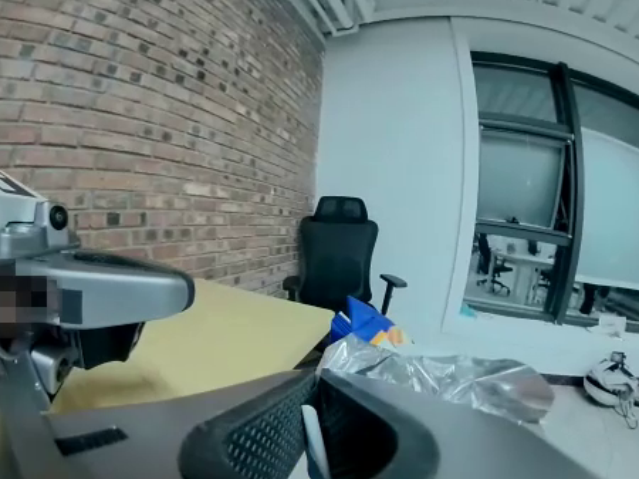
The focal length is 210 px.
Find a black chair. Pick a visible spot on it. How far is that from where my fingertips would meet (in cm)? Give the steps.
Where the fingertips would meet: pixel (306, 364), depth ≈ 10.7 cm
Black chair: pixel (340, 255), depth ≈ 139.2 cm
Ahead = object depth − fingertip depth = 139.2 − 10.7 = 128.5 cm
Right of the fingertips ≈ 14.3 cm
Down from the fingertips ≈ -10.8 cm
Distance = √(ahead² + right² + down²) = √(128.5² + 14.3² + (-10.8)²) = 129.7 cm
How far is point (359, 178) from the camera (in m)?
1.45
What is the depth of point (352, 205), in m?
1.39
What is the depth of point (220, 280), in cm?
92.5
